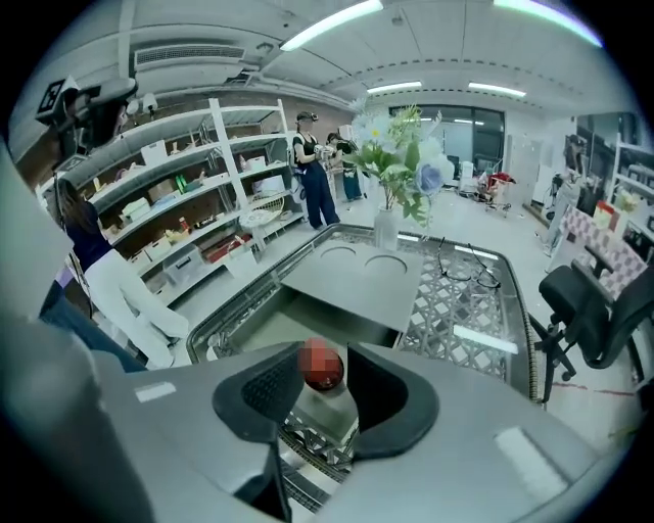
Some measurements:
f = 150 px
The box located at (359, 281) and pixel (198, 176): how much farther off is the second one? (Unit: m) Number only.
1.33

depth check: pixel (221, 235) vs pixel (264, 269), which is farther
pixel (221, 235)

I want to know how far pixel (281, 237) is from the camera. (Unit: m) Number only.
2.34

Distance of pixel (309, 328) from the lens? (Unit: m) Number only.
0.27

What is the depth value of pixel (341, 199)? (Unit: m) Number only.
3.62

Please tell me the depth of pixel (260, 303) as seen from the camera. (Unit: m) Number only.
0.36

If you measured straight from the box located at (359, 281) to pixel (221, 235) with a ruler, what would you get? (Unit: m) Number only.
2.52

